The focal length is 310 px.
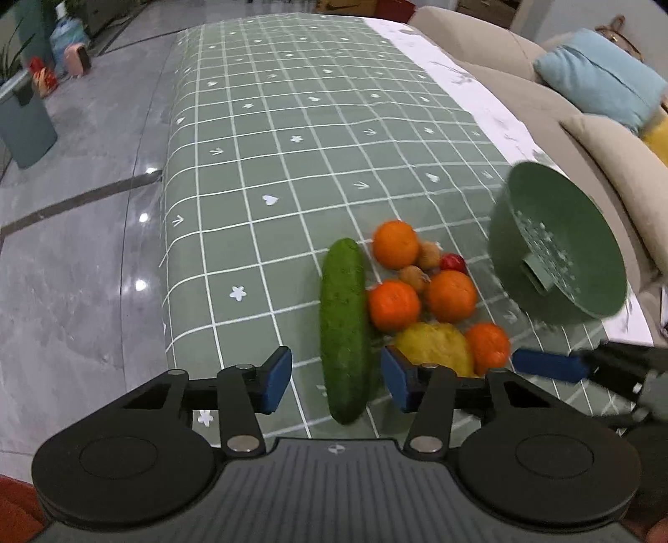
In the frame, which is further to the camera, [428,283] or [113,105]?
[113,105]

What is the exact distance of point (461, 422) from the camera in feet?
0.751

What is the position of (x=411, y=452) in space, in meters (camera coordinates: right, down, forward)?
(0.016, 0.037, 0.058)

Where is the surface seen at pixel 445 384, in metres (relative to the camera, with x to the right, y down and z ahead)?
(0.034, 0.032, 0.087)

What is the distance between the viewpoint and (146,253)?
69.3 centimetres

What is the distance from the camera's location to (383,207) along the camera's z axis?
1.049ft

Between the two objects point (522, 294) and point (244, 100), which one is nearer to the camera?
point (522, 294)

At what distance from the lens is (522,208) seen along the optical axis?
338 mm

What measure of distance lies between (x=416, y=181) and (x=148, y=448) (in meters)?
0.360

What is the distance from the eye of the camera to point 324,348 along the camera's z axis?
22.0 centimetres

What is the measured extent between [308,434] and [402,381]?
0.139 m

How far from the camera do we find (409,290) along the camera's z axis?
0.799 ft

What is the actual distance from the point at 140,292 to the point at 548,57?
1449mm

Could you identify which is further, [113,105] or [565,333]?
[113,105]

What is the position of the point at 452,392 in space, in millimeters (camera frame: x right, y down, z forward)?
(34, 33, 82)

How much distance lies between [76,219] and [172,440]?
1.017 metres

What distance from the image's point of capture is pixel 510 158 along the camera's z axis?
41.8 centimetres

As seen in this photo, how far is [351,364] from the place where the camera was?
20.9cm

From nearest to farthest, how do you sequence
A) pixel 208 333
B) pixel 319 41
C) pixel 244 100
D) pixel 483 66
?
pixel 208 333
pixel 244 100
pixel 319 41
pixel 483 66

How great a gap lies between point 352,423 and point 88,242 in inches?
34.23

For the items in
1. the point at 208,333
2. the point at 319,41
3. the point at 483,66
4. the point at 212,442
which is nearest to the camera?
the point at 212,442

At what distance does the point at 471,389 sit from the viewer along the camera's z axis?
88 mm

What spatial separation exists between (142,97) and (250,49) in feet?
3.056
